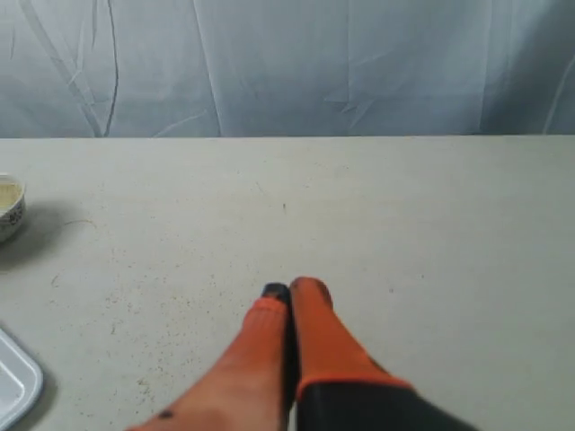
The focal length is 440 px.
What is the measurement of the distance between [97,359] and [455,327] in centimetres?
33.2

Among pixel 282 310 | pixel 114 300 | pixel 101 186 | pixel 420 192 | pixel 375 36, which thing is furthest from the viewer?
pixel 375 36

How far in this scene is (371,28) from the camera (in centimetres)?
71.8

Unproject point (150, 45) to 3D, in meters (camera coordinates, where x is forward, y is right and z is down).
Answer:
(0.769, -0.234, -0.262)

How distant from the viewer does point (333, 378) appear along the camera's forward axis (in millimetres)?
73

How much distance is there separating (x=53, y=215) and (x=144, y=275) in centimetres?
18.7

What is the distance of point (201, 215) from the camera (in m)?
0.568

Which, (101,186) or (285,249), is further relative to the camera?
(101,186)

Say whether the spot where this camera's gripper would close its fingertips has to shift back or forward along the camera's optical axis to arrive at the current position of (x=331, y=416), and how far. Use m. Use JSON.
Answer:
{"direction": "back", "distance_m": 0.059}

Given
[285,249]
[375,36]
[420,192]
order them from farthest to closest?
[375,36], [420,192], [285,249]

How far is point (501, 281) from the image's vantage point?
455mm

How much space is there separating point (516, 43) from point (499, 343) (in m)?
0.505

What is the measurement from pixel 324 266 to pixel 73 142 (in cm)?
50.2

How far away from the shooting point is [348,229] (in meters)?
0.532

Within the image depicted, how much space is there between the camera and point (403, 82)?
2.509 ft

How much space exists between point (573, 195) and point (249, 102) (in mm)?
532

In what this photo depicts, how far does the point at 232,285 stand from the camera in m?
0.470

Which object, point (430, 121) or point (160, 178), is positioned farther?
point (430, 121)

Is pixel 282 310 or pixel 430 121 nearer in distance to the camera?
pixel 282 310

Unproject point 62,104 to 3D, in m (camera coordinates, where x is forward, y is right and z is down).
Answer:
(0.868, -0.435, -0.180)

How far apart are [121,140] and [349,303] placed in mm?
490

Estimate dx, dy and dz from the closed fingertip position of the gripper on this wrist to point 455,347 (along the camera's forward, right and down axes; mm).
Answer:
(278, 150, 100)

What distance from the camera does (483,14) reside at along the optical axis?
0.680 m

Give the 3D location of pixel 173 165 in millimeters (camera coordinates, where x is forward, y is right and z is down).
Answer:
(669, -170, -47)

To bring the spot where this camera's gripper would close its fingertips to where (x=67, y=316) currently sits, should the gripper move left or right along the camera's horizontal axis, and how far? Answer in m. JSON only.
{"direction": "left", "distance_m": 0.222}

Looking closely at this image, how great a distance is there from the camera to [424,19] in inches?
27.47

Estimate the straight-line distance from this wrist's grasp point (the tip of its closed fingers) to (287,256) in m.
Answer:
0.382
